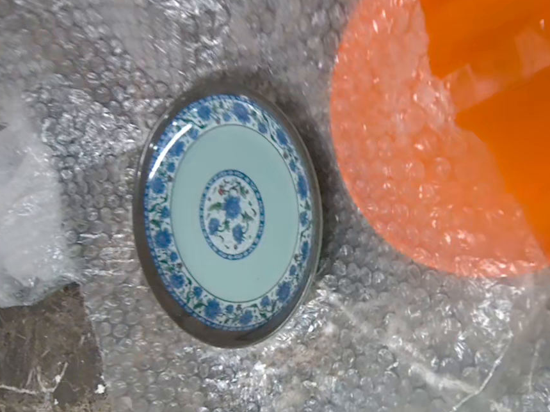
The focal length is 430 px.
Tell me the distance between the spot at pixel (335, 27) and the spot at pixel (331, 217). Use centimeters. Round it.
The distance is about 10 centimetres.
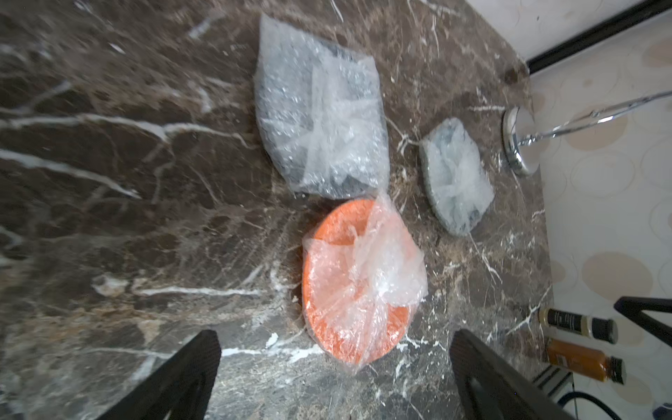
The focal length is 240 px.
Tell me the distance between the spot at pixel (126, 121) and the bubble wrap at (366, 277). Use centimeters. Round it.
The distance is about 21 centimetres.
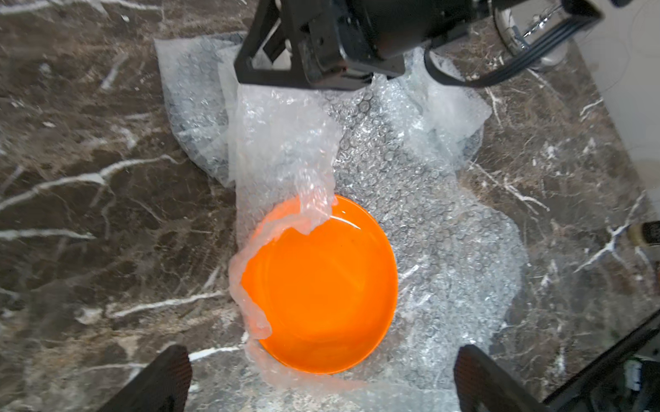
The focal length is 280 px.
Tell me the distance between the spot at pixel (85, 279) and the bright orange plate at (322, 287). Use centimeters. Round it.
The distance is about 19 centimetres.
